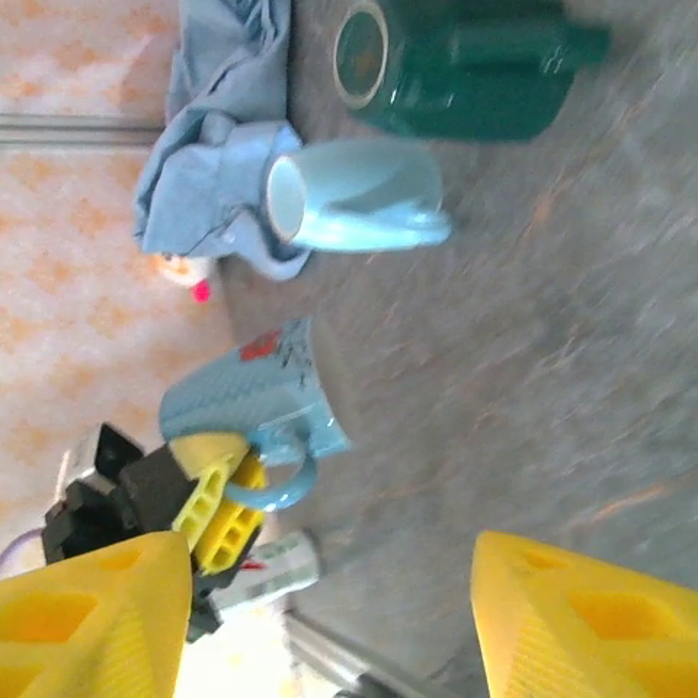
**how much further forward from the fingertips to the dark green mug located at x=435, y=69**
About 8.9 in.

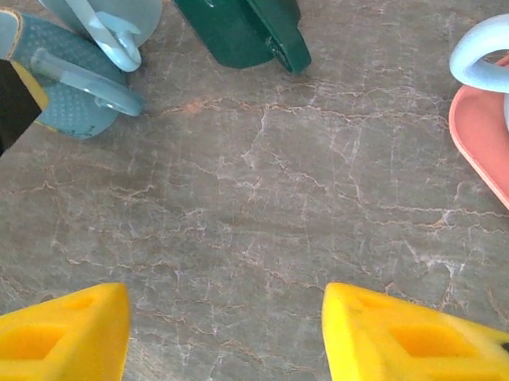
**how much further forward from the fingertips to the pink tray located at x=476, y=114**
About 6.4 in.

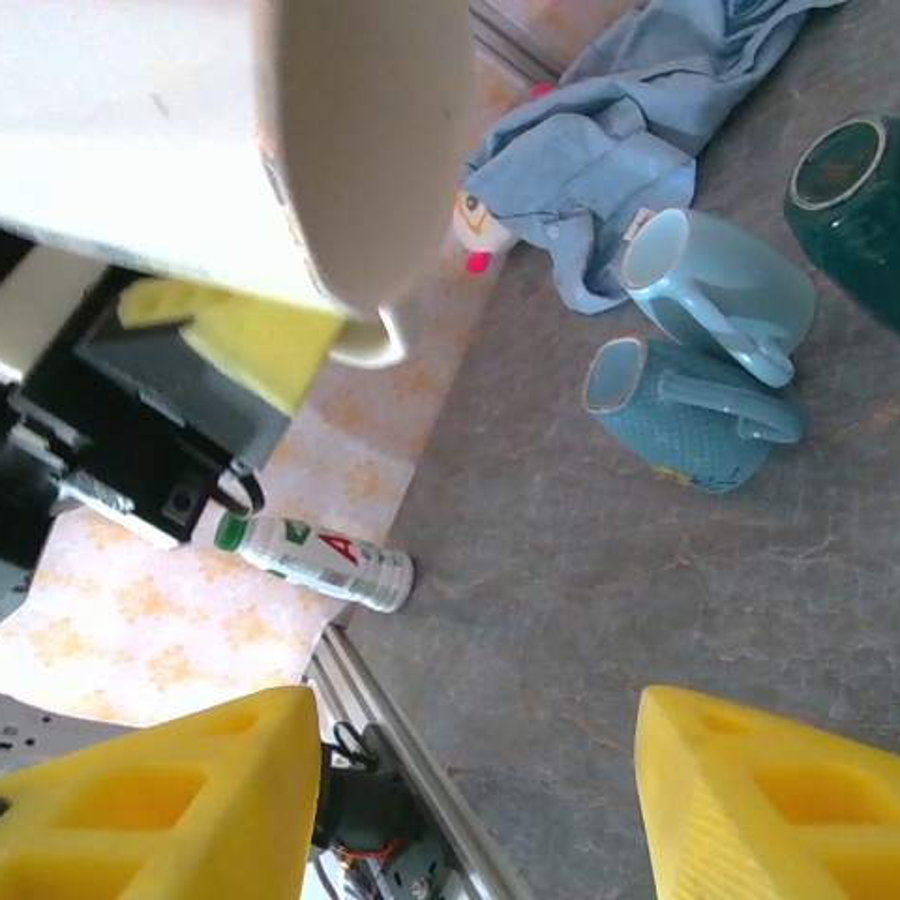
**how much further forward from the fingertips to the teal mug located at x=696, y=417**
About 12.6 in.

